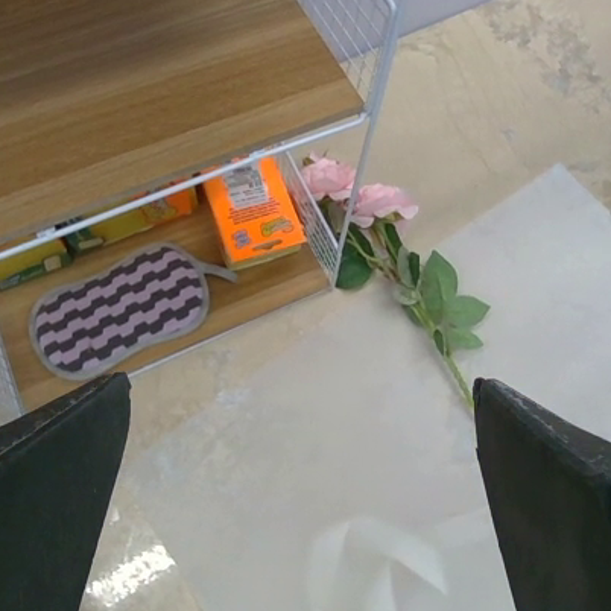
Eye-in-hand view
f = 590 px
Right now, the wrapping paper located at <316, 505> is 38.7 centimetres from the gripper tips.
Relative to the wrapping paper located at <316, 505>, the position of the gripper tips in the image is higher.
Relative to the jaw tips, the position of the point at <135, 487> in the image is lower.
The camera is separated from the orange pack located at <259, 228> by 53.2 centimetres.
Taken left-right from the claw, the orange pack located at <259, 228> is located 5.5 centimetres to the left.
